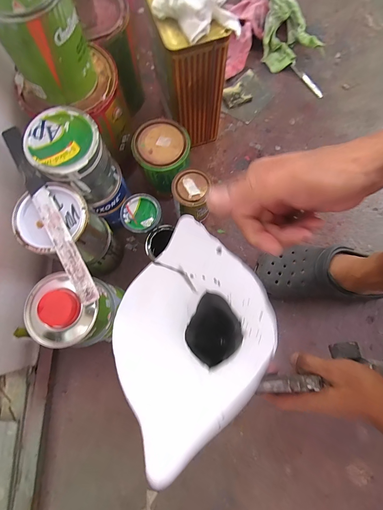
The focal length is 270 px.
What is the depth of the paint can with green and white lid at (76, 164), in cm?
44.0
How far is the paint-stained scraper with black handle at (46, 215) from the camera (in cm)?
37.2
